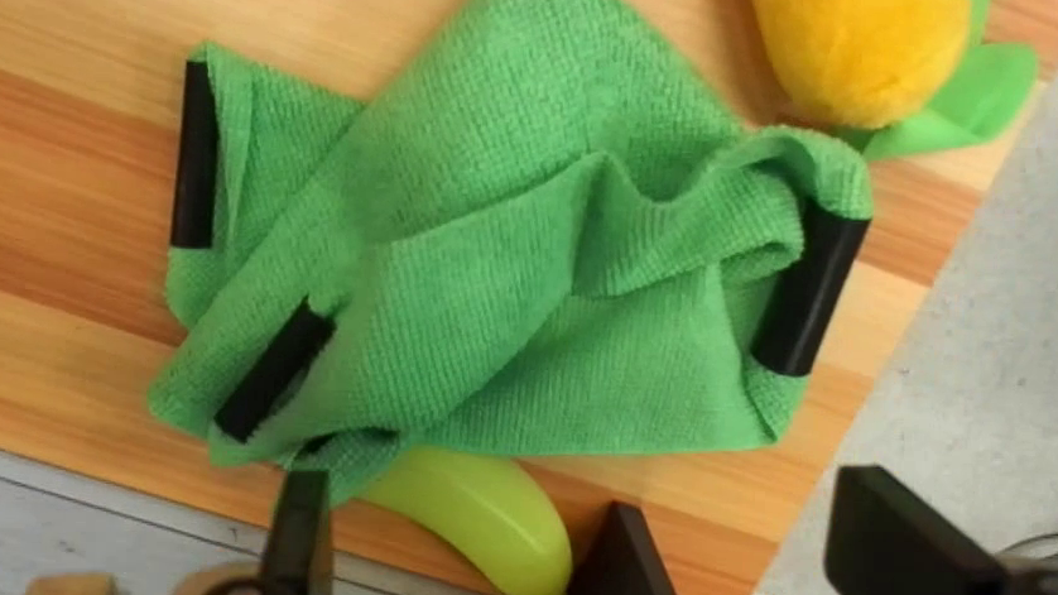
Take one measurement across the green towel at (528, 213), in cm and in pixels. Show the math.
Actual size ~ 18.8 cm
Endpoints: (170, 259), (865, 170)
Size in pixels = sqrt((865 - 170)**2 + (259 - 170)**2) = 701 px
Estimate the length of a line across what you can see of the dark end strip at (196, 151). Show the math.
Actual size ~ 4.9 cm
Endpoints: (190, 247), (202, 62)
Size in pixels = sqrt((202 - 190)**2 + (247 - 62)**2) = 185 px
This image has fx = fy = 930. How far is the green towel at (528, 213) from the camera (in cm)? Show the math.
Depth = focal length * actual size / size in pixels = 930 * 18.8 / 701 = 24.9 cm
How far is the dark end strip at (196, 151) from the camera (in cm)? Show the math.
Depth = focal length * actual size / size in pixels = 930 * 4.9 / 185 = 24.6 cm
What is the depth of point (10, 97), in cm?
26.6
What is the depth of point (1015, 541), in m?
0.915
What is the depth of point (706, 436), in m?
0.277
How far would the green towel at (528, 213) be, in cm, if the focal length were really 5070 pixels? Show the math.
Depth = focal length * actual size / size in pixels = 5070 * 18.8 / 701 = 136.0 cm
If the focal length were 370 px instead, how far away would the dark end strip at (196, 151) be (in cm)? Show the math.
Depth = focal length * actual size / size in pixels = 370 * 4.9 / 185 = 9.8 cm
